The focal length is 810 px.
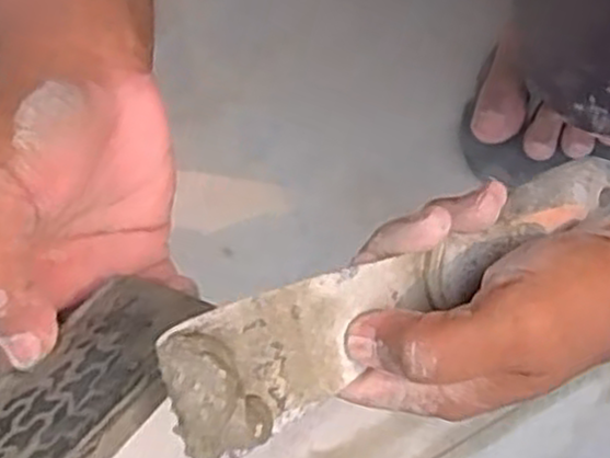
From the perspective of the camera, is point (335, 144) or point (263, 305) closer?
point (263, 305)

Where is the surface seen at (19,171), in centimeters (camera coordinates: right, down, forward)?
(-8.7, -1.9, 27.7)

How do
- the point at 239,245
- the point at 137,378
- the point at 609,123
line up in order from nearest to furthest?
the point at 137,378, the point at 609,123, the point at 239,245

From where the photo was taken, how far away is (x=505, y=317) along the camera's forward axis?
0.230 m

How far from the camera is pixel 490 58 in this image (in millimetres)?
476

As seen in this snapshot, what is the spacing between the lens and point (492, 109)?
45.2 centimetres

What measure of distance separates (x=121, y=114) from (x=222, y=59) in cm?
21.3

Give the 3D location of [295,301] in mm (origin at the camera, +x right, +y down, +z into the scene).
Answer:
(-2, 22, 248)

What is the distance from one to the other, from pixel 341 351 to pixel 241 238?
0.237 metres

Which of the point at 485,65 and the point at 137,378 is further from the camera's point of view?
the point at 485,65

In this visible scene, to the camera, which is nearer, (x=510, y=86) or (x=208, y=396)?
(x=208, y=396)

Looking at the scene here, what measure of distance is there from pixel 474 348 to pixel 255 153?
0.936ft

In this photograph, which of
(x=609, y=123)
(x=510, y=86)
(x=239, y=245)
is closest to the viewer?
(x=609, y=123)

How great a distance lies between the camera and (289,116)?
0.499 metres

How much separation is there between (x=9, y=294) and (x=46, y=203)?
3.0 centimetres

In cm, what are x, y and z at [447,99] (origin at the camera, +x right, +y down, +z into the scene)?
(8.6, -7.9, 48.2)

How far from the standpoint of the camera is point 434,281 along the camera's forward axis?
27.2cm

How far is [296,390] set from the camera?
254 mm

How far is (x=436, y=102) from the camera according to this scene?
0.482 metres

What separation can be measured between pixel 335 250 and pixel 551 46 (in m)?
0.223

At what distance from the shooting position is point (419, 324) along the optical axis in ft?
0.798

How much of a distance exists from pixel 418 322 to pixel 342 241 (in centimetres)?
23.9

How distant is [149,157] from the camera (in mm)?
321
